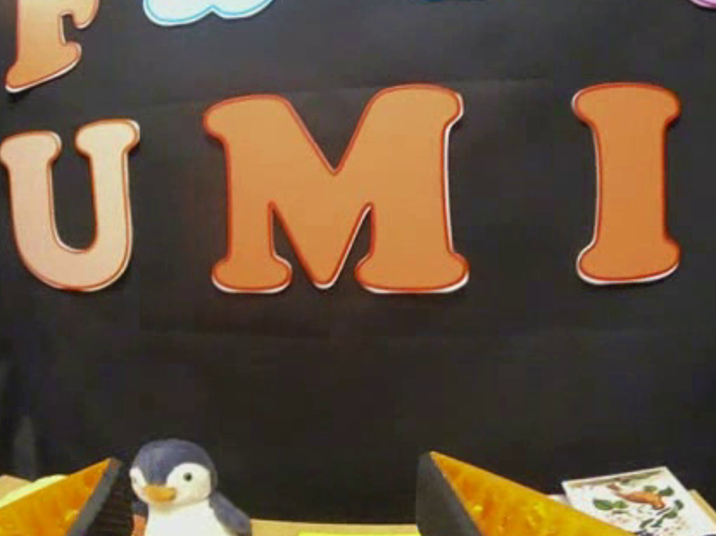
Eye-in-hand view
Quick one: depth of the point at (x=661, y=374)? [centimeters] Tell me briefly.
The depth of the point at (x=661, y=374) is 74.0 centimeters.
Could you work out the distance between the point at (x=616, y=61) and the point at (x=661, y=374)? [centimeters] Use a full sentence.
A straight line from the point at (x=616, y=61) to the point at (x=661, y=374) would be 51.5 centimeters long.
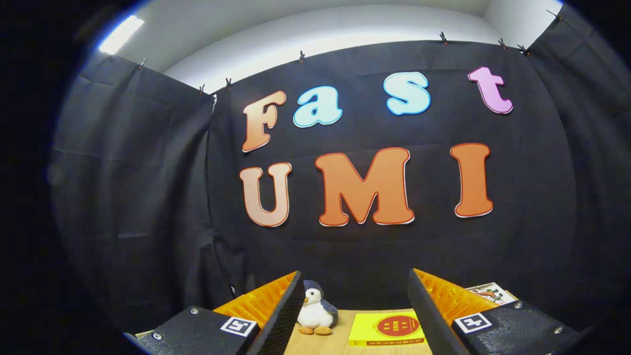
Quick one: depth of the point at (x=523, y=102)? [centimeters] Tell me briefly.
The depth of the point at (x=523, y=102) is 52.0 centimeters.
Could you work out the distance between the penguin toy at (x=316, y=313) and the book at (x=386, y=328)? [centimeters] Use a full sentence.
A straight line from the penguin toy at (x=316, y=313) to the book at (x=386, y=328) would be 21.5 centimeters long.
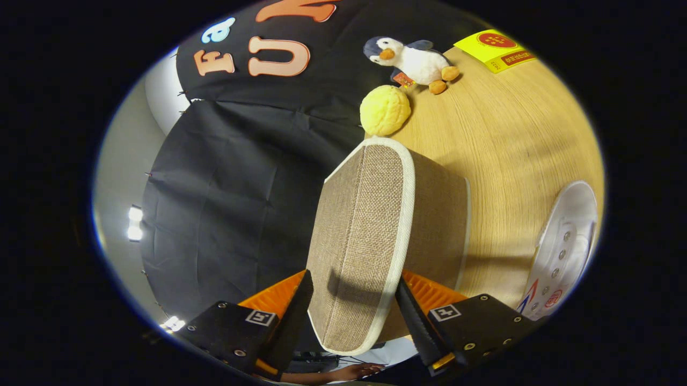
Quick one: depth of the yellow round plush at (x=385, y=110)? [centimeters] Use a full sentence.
The depth of the yellow round plush at (x=385, y=110) is 37.4 centimeters.
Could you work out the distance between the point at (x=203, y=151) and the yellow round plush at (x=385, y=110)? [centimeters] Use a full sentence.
A straight line from the point at (x=203, y=151) to the yellow round plush at (x=385, y=110) would be 109.9 centimeters long.
